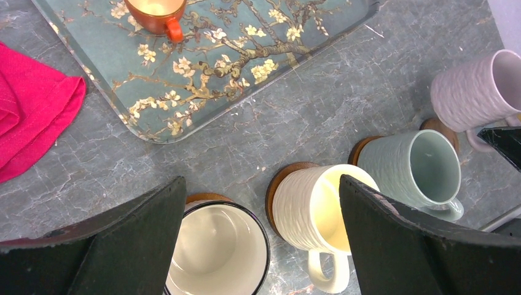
From the camera's view, does putting your hand on the right side of the mauve cup at 476,89 and pushing move the mauve cup at 476,89 toward the white black-rimmed cup at 219,264?
A) yes B) no
Answer: A
If a detector's box for the white black-rimmed cup at 219,264 landed squarely on the mauve cup at 476,89, is the box displaced to the right or left of where it belongs?
A) left B) right
Answer: B
What sign is the floral tray at 171,85's horizontal offset from centre if leftward counts as positive, negative or positive?
A) positive B) negative
Answer: A
If you stood in front of the camera looking at it, would the floral tray at 171,85 be on your right?
A) yes B) no
Answer: A
